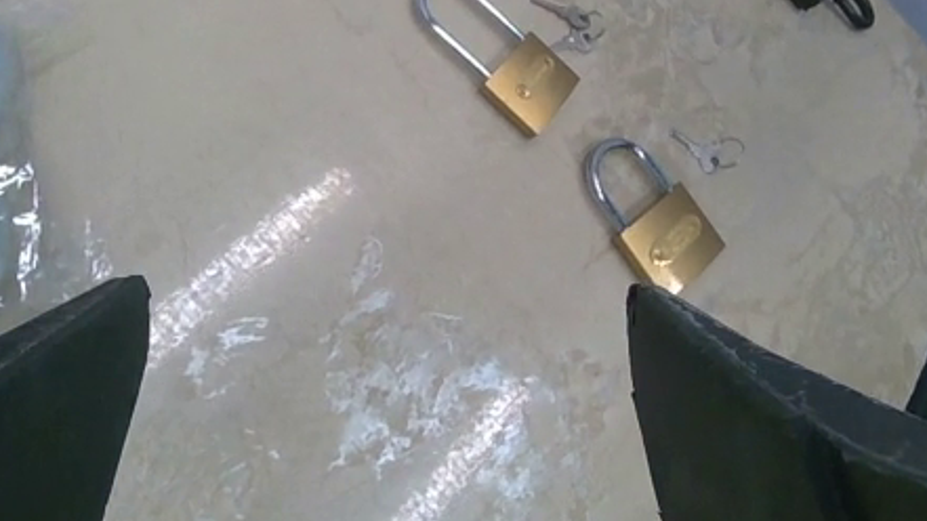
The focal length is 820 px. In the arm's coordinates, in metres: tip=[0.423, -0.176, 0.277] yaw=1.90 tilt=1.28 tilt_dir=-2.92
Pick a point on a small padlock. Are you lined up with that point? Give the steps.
Small padlock: at (530, 85)
Going straight down, the gripper lands at: (198, 440)
Gap right in the image ~ 0.172 m
Gap up in the image ~ 0.214 m
Image right, in the arm's axes = (cos(yaw), sin(yaw)) = (cos(1.90), sin(1.90)) = (-0.323, 0.946)
Image up, in the arm's axes = (-sin(yaw), cos(yaw)) = (-0.946, -0.323)
Move = gap right * image right + gap up * image up = 0.172 * (-0.323, 0.946) + 0.214 * (-0.946, -0.323) = (-0.258, 0.094) m
New position = tip + move = (0.423, -0.176) + (-0.258, 0.094) = (0.165, -0.082) m
Length of the move = sqrt((-0.258)**2 + 0.094**2) = 0.275 m
Lined up (within 0.02 m)? 0.275 >= 0.02, so no
